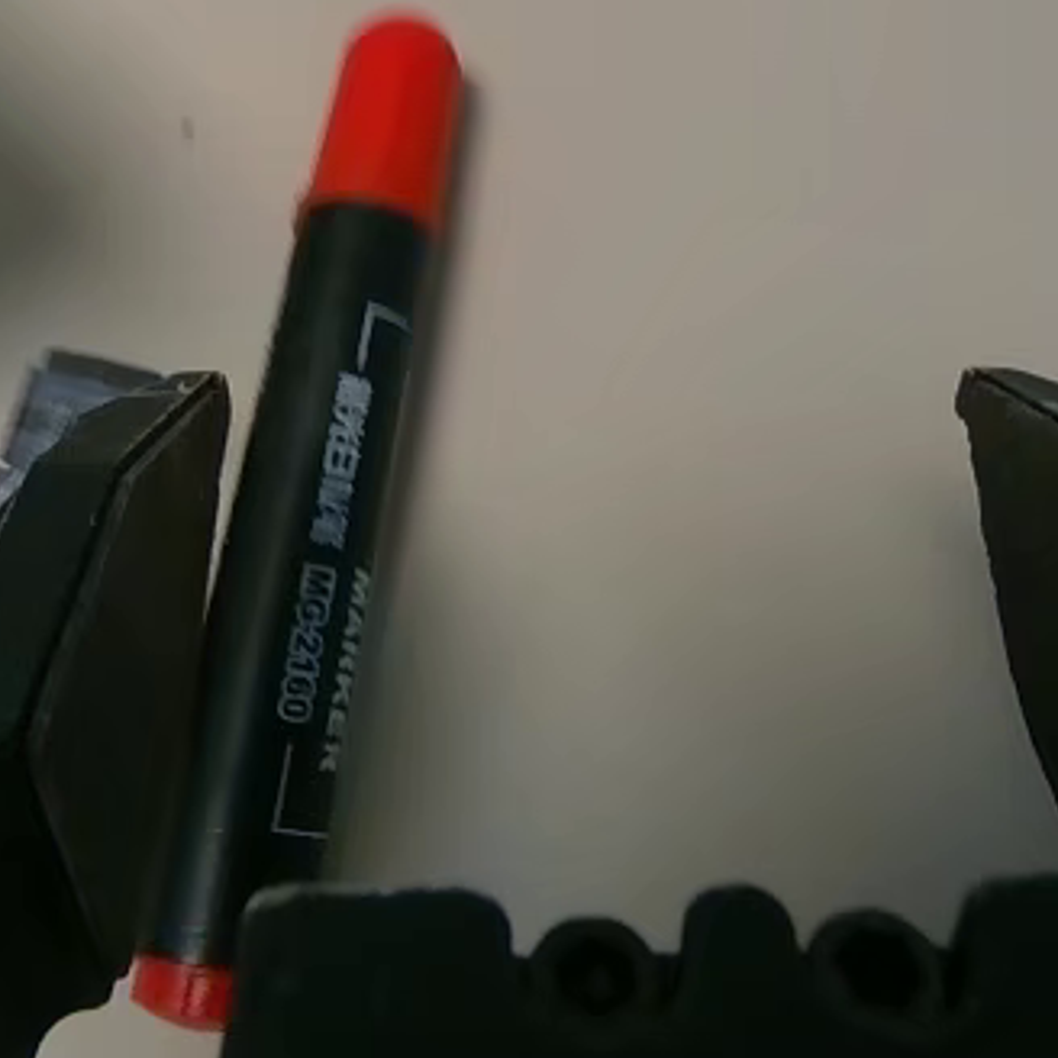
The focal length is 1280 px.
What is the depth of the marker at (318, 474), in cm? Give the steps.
Physical size: about 12.0 cm
Edges: (206, 1026), (411, 21)
Size in the image = sqrt((411 - 206)^2 + (1026 - 21)^2) = 1026 px
Distance = focal length * physical size / size in the image = 1280 * 12.0 / 1026 = 15.0 cm
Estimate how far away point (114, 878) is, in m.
0.087
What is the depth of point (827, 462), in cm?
16.8
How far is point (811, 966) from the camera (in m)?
0.060
